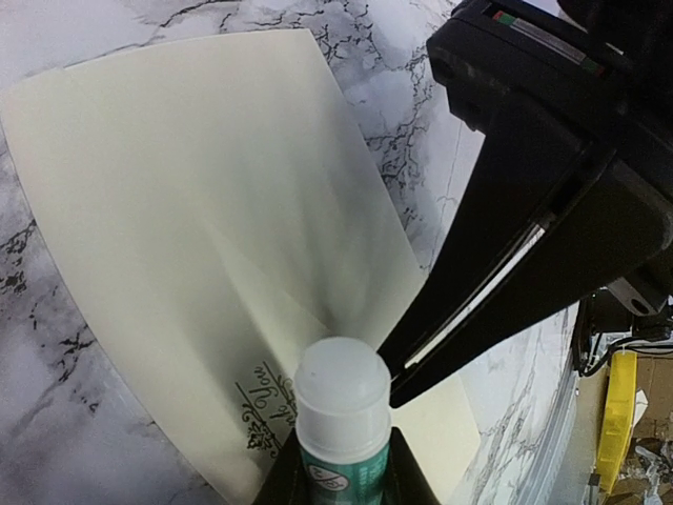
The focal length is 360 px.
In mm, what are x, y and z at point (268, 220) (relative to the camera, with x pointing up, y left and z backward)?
(11, 21, -99)

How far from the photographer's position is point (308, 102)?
0.376 ft

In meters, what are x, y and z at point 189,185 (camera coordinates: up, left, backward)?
(0.019, 0.039, -0.084)

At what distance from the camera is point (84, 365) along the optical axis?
6.2 cm

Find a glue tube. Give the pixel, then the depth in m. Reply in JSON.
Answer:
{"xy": [342, 395], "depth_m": 0.055}

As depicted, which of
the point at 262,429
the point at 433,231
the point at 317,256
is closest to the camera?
the point at 262,429

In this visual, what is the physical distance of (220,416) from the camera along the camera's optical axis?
8.2 centimetres

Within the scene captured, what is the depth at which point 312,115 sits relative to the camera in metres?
0.115

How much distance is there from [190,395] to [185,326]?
17 mm

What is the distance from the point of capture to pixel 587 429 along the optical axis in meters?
0.437

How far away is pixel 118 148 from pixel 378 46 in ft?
0.417

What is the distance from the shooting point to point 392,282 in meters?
0.132

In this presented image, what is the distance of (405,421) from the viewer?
0.423ft

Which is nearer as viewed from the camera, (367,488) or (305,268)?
(367,488)

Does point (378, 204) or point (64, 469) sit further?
point (378, 204)

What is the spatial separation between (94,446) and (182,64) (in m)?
0.102

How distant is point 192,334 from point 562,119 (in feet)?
0.316

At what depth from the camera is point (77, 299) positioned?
63 mm
